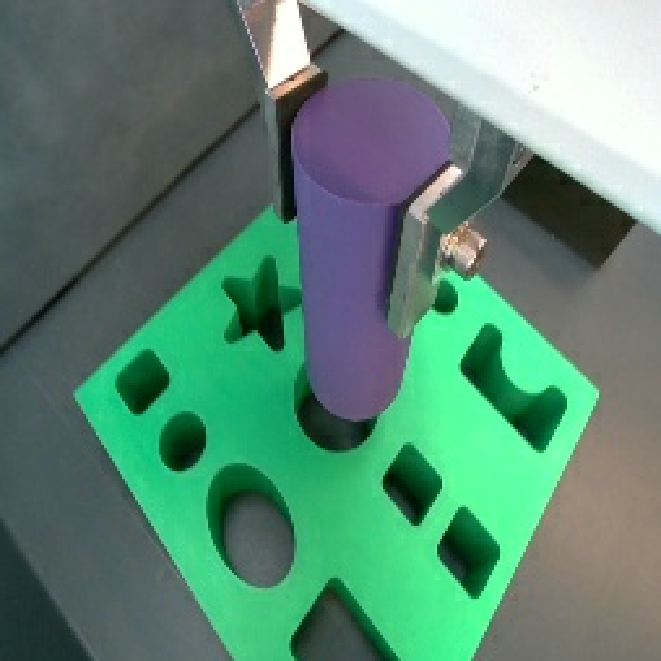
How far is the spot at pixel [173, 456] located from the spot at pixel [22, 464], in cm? 11.1 centimetres.
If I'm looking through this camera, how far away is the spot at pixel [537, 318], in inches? 13.2 inches.
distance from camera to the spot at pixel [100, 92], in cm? 31.7 centimetres.
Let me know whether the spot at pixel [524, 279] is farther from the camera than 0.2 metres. Yes.
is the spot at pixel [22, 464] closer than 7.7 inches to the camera No.
